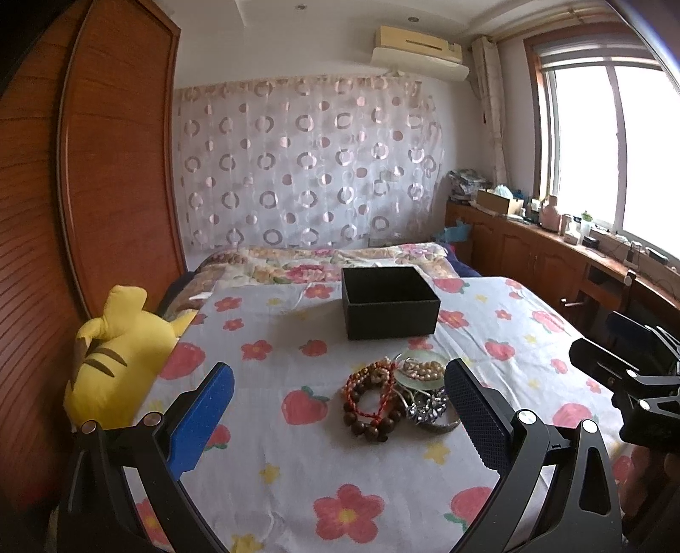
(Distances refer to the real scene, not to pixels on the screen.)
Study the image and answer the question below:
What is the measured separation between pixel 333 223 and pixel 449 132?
138.3 centimetres

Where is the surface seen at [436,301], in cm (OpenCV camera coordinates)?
(12.9, 1.6, 33.2)

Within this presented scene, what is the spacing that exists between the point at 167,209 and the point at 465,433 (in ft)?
4.454

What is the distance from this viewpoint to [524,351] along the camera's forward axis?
0.309 m

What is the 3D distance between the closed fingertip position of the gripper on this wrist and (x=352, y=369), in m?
0.185

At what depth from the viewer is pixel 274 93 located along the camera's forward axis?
5.276 feet

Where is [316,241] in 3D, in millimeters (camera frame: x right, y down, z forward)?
(-196, -412, 2217)

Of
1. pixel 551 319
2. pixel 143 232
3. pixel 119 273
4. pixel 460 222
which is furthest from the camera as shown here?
pixel 460 222

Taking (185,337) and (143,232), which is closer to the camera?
(185,337)

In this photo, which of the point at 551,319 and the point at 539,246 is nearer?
the point at 551,319

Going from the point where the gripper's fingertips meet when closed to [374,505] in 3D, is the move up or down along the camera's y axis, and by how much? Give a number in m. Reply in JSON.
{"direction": "down", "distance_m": 0.136}

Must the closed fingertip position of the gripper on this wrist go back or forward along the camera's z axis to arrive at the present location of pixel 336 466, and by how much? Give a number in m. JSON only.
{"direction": "forward", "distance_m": 0.059}

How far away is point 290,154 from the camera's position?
1861mm

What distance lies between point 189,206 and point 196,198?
3.84 inches

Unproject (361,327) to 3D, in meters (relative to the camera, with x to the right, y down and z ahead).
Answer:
(0.028, 0.051, 0.344)

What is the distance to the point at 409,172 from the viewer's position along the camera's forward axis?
6.672 ft

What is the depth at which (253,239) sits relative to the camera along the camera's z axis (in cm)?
212.0

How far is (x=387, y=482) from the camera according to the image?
17.3 centimetres

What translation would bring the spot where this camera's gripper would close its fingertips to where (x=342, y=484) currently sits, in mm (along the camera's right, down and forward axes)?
(2, 127, 42)

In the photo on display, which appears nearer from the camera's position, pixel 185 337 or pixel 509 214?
pixel 185 337

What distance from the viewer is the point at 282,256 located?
56.21 inches

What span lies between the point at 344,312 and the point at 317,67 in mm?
2174

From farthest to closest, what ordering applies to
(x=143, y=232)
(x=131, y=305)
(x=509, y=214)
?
1. (x=509, y=214)
2. (x=143, y=232)
3. (x=131, y=305)

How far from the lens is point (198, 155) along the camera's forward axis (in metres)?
1.720

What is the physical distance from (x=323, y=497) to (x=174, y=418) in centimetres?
16.4

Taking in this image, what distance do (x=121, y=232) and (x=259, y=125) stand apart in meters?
1.520

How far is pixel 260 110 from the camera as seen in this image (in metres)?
1.656
